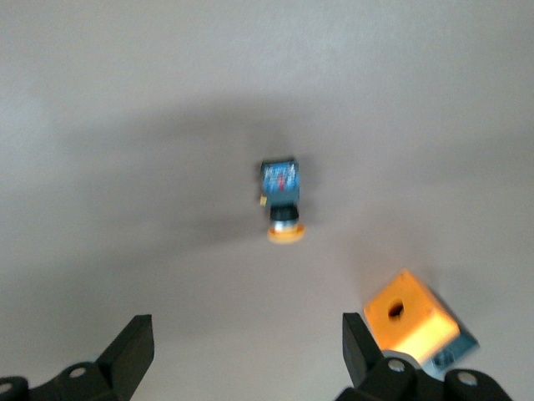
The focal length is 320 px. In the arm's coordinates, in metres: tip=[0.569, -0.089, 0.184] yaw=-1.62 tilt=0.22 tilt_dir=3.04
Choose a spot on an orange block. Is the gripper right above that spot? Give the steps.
Orange block: at (410, 323)
Going straight down, the gripper lands at: (258, 201)
Error right in the picture: about 0.148 m
Error up in the picture: about -0.106 m
Picture right, in the arm's axes = (cos(yaw), sin(yaw)) = (cos(-1.62), sin(-1.62)) = (-0.049, -0.999)
Picture up, in the arm's axes = (-sin(yaw), cos(yaw)) = (0.999, -0.049)
Move = error right * picture right + error up * picture up = 0.148 * (-0.049, -0.999) + (-0.106) * (0.999, -0.049) = (-0.113, -0.143) m
Goal = tip + move = (0.569, -0.089) + (-0.113, -0.143) = (0.456, -0.232) m
Length of the move = sqrt((-0.113)^2 + (-0.143)^2) = 0.182 m
Lined up (within 0.02 m)? 0.182 >= 0.02, so no
